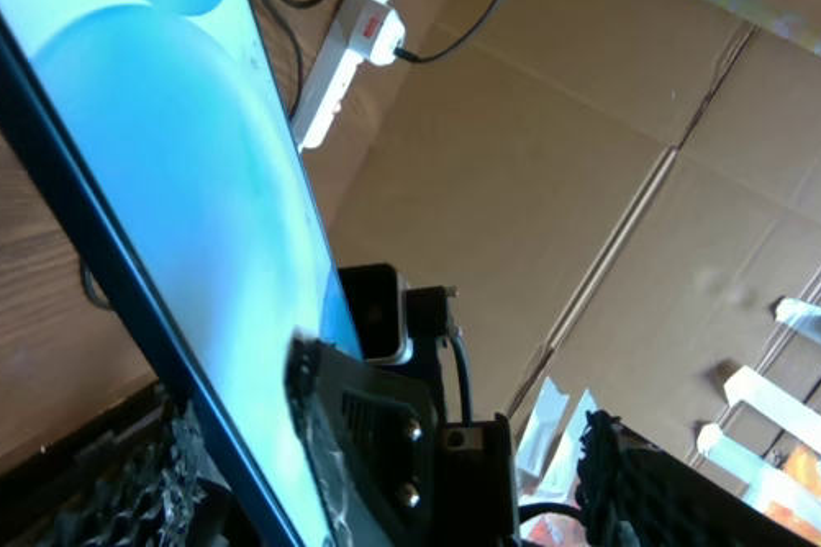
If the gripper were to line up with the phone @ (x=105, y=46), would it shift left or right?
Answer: Left
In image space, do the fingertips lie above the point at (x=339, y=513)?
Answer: Yes
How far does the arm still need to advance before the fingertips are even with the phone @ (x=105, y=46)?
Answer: 0.010 m
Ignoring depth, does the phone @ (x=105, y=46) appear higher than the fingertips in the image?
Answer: Yes
